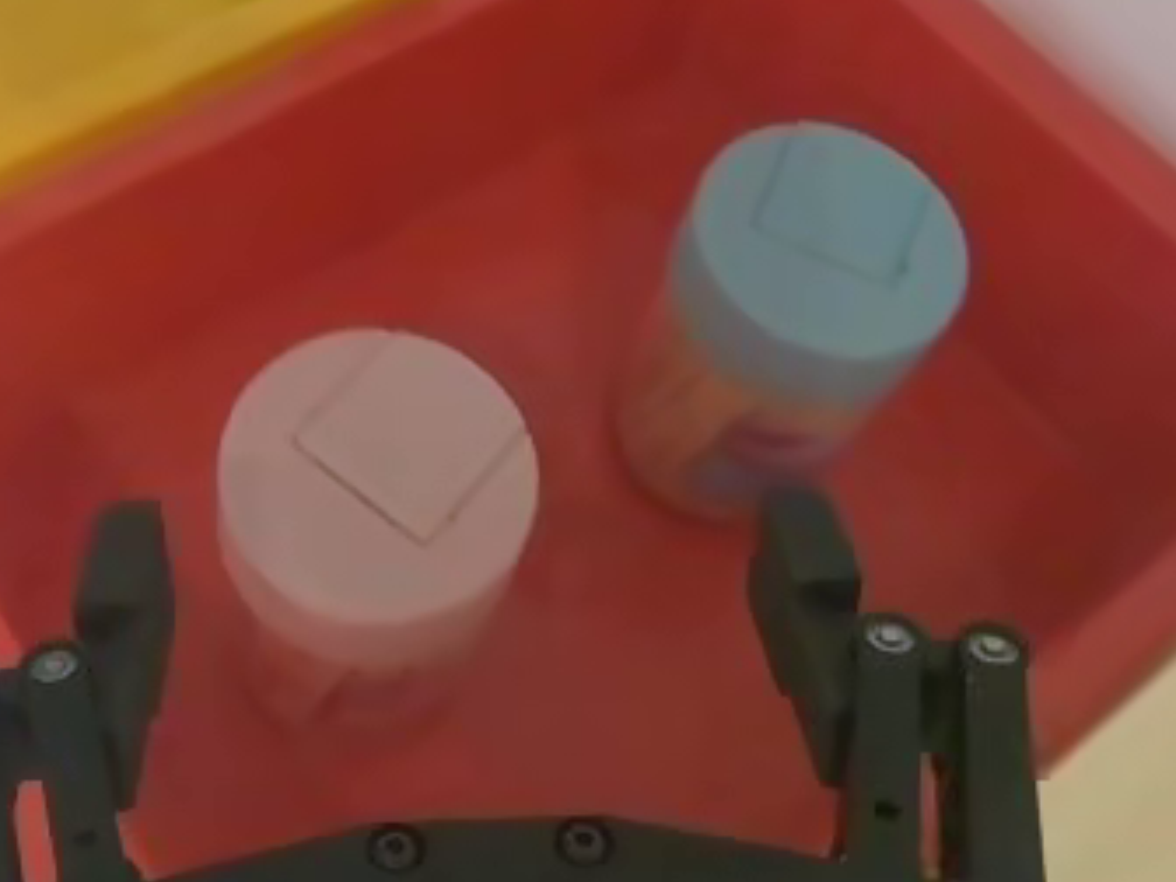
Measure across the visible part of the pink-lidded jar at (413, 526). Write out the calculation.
True size ≈ 4.6 cm
Opposite edges: (222, 526), (530, 526)
Size in pixels = 530 - 222 = 308 px
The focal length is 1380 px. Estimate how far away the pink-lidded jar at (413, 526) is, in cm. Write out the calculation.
Distance from the camera = focal length × true size / size in pixels = 1380 × 4.6 / 308 = 20.6 cm
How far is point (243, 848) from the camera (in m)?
0.257
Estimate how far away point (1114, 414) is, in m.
0.293
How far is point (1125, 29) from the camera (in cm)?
28.8
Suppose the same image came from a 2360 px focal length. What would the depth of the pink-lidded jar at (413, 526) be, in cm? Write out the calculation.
Distance from the camera = focal length × true size / size in pixels = 2360 × 4.6 / 308 = 35.2 cm
